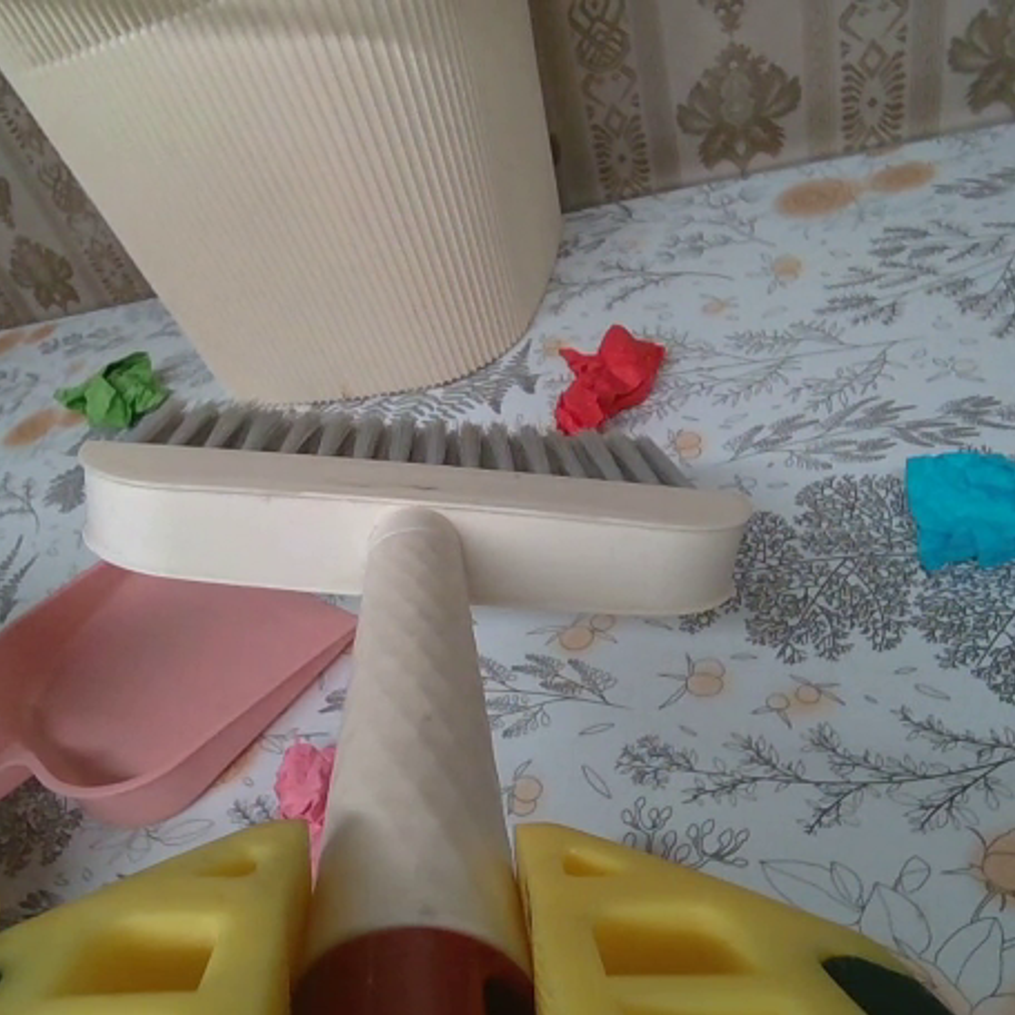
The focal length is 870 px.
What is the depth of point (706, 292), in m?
0.430
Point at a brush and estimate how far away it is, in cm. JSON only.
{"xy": [432, 521], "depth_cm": 17.9}
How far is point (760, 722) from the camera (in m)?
0.262
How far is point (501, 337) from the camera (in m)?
0.444
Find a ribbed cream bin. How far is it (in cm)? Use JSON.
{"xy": [319, 172], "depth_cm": 36.9}
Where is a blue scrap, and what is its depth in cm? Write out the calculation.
Location: (987, 510)
Endpoints: (994, 455), (998, 564)
Span in pixels = √((998 - 994)² + (564 - 455)²) = 109 px
Actual span ≈ 3.4 cm
Distance = focal length · actual span / span in pixels = 870 · 3.4 / 109 = 27.1 cm
